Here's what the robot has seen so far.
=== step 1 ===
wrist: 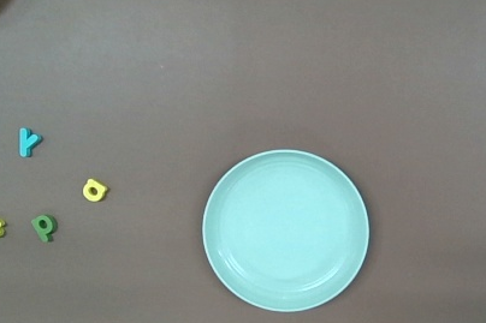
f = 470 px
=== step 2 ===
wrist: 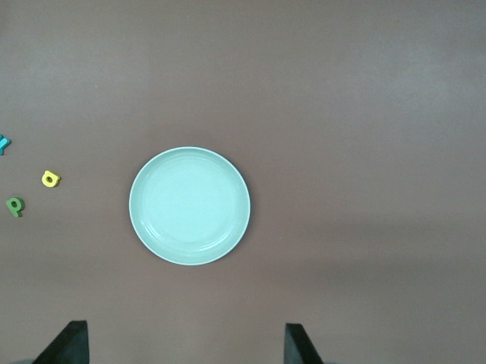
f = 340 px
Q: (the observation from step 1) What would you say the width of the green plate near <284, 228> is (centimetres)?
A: Close to 20.0cm.
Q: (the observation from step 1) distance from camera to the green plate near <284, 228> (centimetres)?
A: I'd estimate 57.3cm.
